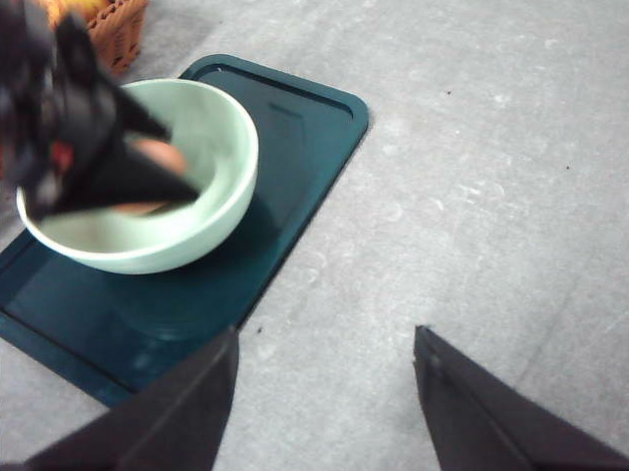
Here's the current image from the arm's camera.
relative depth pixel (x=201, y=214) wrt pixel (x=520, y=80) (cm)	-6.2
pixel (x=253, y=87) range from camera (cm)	37.1
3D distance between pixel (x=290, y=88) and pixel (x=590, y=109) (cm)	23.1
